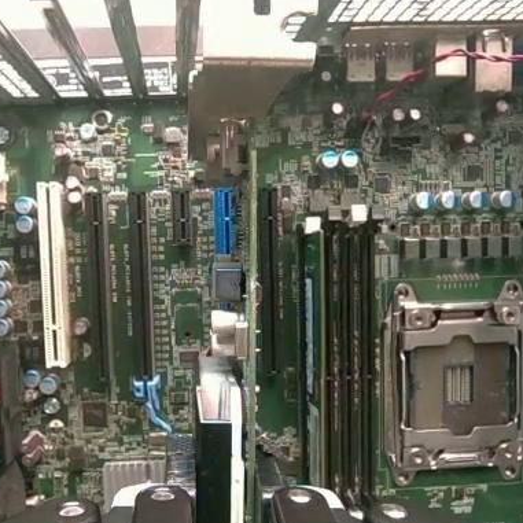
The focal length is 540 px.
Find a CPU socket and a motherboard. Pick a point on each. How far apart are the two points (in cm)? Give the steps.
CPU socket: at (459, 411), depth ≈ 27.0 cm
Motherboard: at (431, 239), depth ≈ 26.0 cm
Difference in the image plane ≈ 8.8 cm
Depth difference = 27.0 − 26.0 = 1.0 cm
Total distance = √(difference in the image plane² + depth difference²) = √(8.8² + 1.0²) = 8.9 cm
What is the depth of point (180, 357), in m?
0.27
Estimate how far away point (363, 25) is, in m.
0.23
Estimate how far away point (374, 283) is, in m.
0.26
